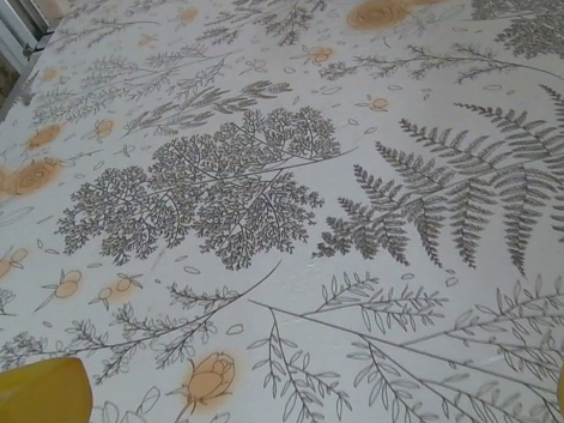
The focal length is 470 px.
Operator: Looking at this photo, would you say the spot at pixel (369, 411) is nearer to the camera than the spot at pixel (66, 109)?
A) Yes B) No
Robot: A
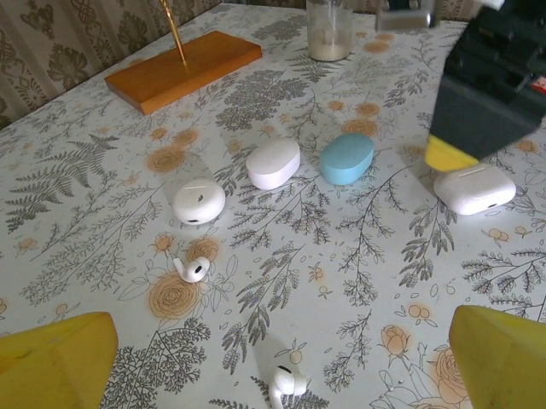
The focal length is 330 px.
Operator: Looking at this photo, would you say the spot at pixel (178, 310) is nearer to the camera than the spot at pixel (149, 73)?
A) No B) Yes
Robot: B
